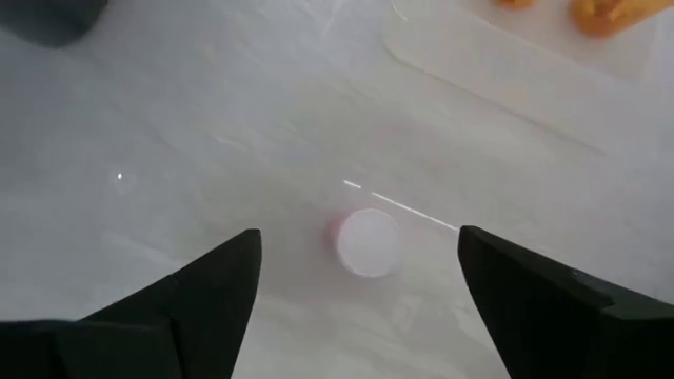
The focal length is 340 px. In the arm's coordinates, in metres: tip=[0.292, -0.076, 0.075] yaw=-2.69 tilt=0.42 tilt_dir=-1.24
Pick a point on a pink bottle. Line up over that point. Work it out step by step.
Pink bottle: at (368, 241)
Going straight down, the gripper lands at: (360, 240)
Gap right in the image ~ 0.003 m
Gap up in the image ~ 0.000 m
Image right, in the arm's axes = (cos(yaw), sin(yaw)) = (cos(-2.69), sin(-2.69)) = (-0.900, -0.436)
Image up, in the arm's axes = (-sin(yaw), cos(yaw)) = (0.436, -0.900)
Move = gap right * image right + gap up * image up = 0.003 * (-0.900, -0.436) + 0.000 * (0.436, -0.900) = (-0.003, -0.001) m
Target = tip + move = (0.292, -0.076) + (-0.003, -0.001) = (0.289, -0.077) m
Length of the move = sqrt((-0.003)**2 + (-0.001)**2) = 0.003 m
Lined up to begin with (within 0.02 m)? 0.003 < 0.02, so yes
